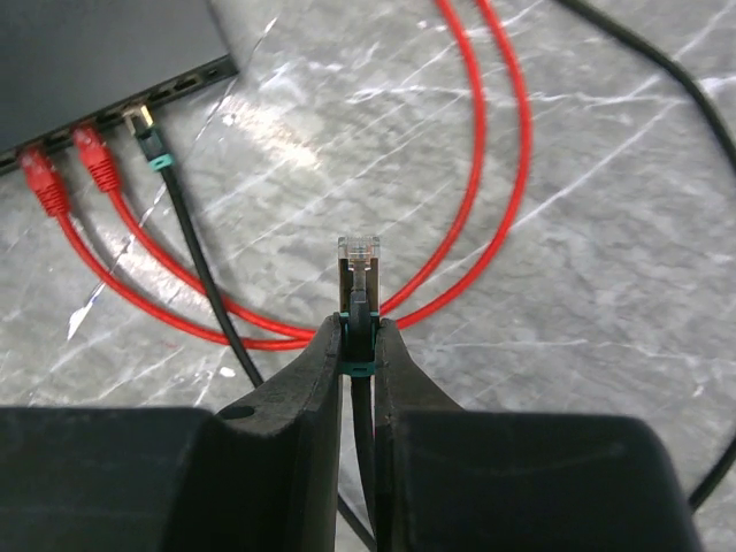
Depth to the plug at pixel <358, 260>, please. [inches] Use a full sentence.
The picture puts the plug at pixel <358, 260> at a depth of 5.1 in.
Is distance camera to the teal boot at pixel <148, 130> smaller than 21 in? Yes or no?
Yes
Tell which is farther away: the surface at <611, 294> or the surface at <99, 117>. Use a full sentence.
Of the surface at <611, 294> and the surface at <99, 117>, the camera is farther from the surface at <611, 294>.
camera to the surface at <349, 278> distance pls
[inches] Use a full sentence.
By my estimate, the surface at <349, 278> is 5.1 in from the camera.
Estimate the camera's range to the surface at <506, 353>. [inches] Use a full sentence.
The estimated depth of the surface at <506, 353> from the camera is 10.7 in.
